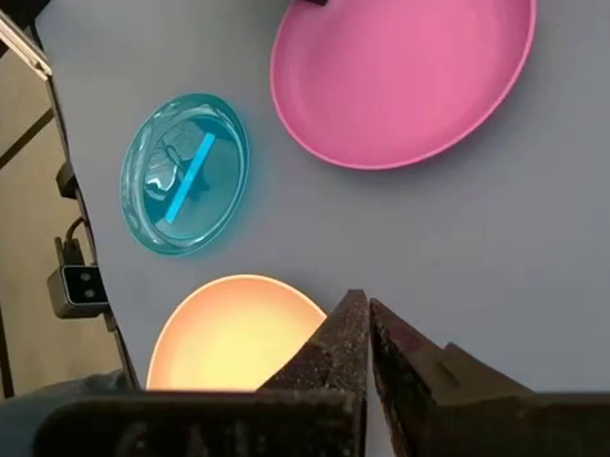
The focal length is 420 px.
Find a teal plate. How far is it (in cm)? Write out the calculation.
Position in the image: (185, 167)
Endpoints: (184, 95), (184, 253)
Span in pixels = 253 − 95 = 158 px
Real span ≈ 15.6 cm
Distance from the camera = focal length × real span ÷ span in pixels = 420 × 15.6 ÷ 158 = 41.5 cm
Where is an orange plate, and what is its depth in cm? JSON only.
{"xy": [239, 326], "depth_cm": 34.5}
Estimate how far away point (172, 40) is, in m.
0.436
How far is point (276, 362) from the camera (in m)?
0.326
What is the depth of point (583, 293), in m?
0.248
